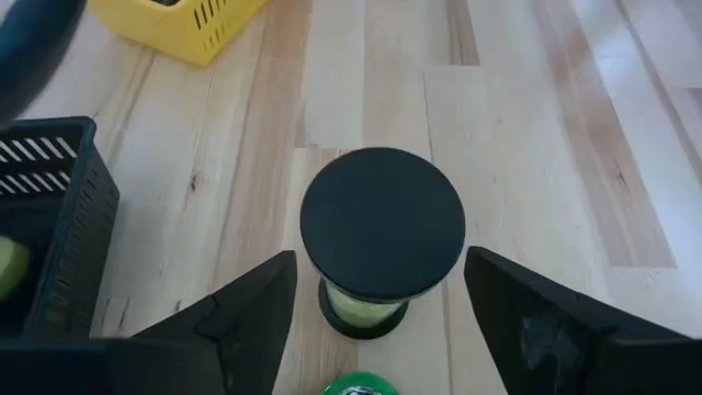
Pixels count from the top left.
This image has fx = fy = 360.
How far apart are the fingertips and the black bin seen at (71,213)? It's 13.7 centimeters.
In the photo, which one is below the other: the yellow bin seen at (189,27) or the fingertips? In the photo, the fingertips are below the yellow bin seen at (189,27).
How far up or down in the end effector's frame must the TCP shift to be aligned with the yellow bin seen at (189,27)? Shift 8.2 centimeters up.
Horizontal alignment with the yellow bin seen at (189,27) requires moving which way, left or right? I'm going with left.
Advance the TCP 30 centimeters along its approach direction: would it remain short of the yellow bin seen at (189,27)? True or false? false
